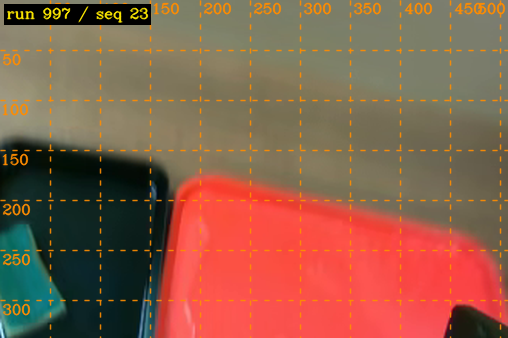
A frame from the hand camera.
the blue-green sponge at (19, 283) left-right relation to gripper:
left
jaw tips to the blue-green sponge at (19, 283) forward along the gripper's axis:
283 millimeters
